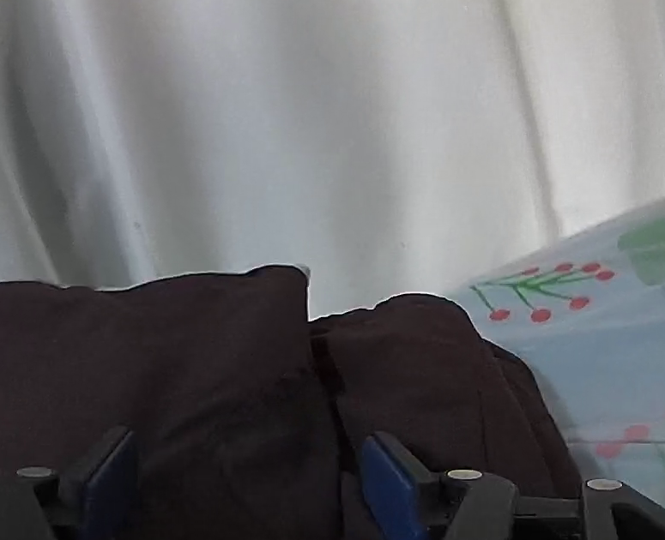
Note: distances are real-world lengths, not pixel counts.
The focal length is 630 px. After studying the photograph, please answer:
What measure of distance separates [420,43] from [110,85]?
0.237 m

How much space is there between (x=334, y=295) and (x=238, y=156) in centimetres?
14.4

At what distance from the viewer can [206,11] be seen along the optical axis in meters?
0.438

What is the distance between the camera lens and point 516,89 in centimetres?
49.7

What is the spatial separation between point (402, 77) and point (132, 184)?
22.5cm

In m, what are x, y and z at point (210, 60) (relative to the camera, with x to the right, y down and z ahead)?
(-0.087, -0.156, 0.455)

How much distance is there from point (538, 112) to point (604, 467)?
369 millimetres

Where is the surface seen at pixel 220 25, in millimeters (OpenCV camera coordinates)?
(-78, -180, 444)

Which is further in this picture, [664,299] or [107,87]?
[107,87]

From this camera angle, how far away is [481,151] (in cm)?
51.5

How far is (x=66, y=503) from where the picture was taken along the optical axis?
90 millimetres

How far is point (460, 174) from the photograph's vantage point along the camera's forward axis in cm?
52.0

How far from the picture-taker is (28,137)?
0.455 m

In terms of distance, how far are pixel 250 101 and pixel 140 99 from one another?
8.3 centimetres

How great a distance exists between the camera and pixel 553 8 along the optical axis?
18.49 inches

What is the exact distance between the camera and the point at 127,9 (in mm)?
427

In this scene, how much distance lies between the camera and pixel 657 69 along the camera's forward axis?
0.496 m

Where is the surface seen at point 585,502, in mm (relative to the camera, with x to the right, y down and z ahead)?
(37, 33, 84)

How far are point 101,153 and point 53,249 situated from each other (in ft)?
0.299
